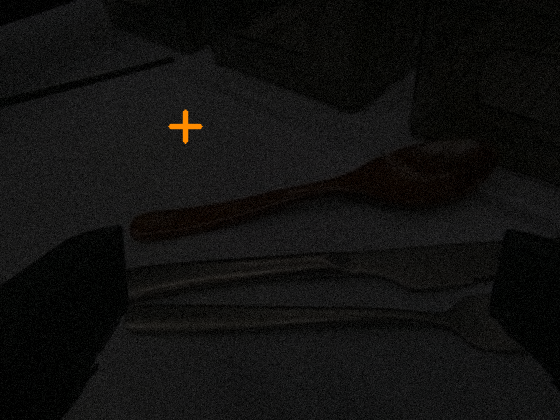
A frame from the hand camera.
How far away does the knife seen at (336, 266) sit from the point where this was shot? 16.3 cm
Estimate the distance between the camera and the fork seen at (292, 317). 15.2 cm
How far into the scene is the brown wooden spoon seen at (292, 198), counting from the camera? 19.0 cm
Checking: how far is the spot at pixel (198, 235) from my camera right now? 19.0 cm
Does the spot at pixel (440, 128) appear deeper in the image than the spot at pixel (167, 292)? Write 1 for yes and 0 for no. 1
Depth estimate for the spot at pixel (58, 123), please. 28.6 cm
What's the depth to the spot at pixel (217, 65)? 32.0 cm
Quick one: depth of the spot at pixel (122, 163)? 24.0 cm
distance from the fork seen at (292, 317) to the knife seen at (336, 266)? 2.9 cm
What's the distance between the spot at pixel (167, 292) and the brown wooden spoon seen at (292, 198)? 7.4 cm
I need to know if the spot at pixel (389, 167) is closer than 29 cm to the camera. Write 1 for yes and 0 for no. 1
